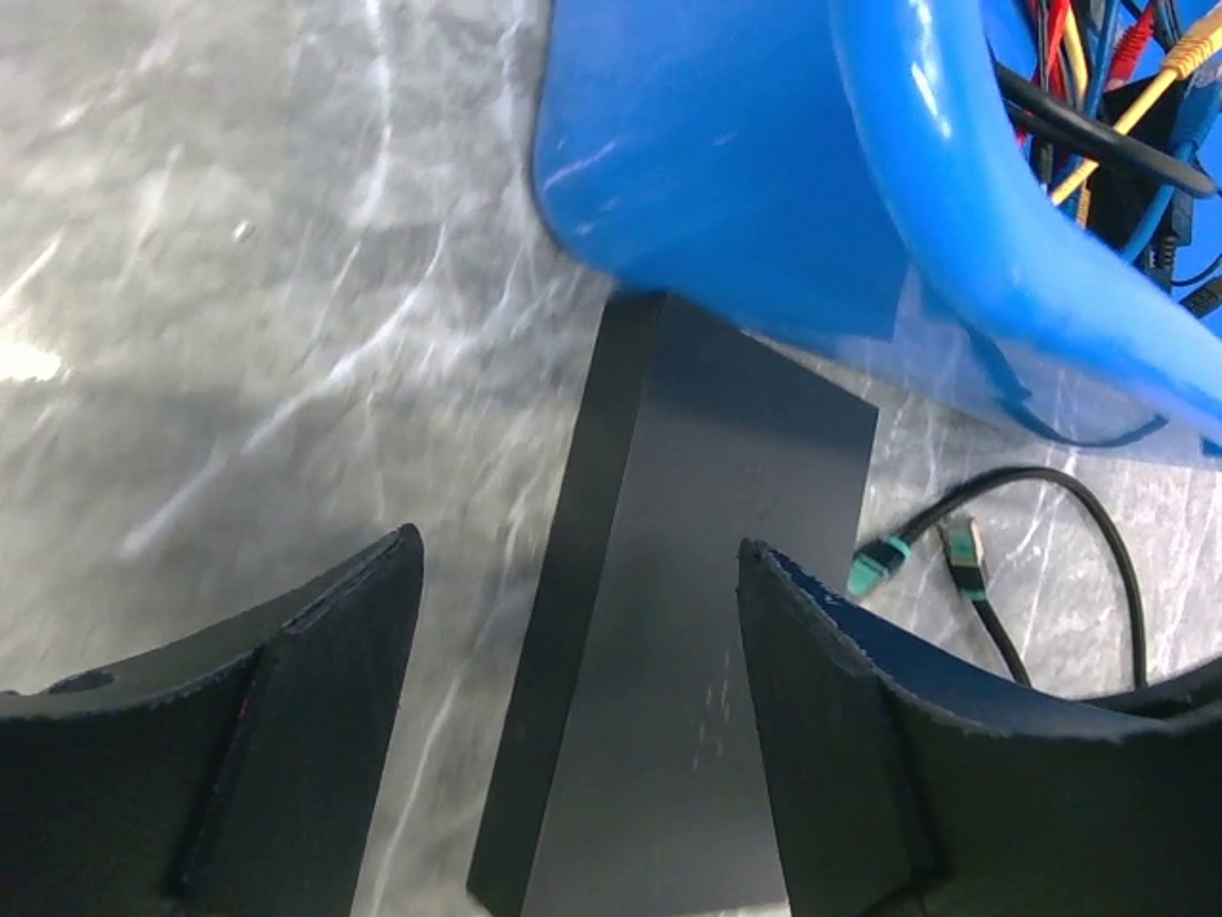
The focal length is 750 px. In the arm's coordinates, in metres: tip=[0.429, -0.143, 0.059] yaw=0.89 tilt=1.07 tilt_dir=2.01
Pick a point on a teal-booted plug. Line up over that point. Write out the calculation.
Teal-booted plug: at (875, 562)
Going straight down, the gripper lands at: (470, 538)
Gap right in the picture ≈ 0.160 m
Gap up in the picture ≈ -0.013 m
Picture right, in the arm's axes = (cos(yaw), sin(yaw)) = (cos(0.89), sin(0.89)) = (0.629, 0.777)
Picture up, in the arm's axes = (-sin(yaw), cos(yaw)) = (-0.777, 0.629)
Move = gap right · picture right + gap up · picture up = 0.160 · (0.629, 0.777) + (-0.013) · (-0.777, 0.629) = (0.111, 0.116) m
Goal = tip + move = (0.429, -0.143) + (0.111, 0.116) = (0.540, -0.027) m
Length of the move = √(0.111² + 0.116²) = 0.161 m
Already lined up (within 0.02 m)? 0.161 ≥ 0.02, so no
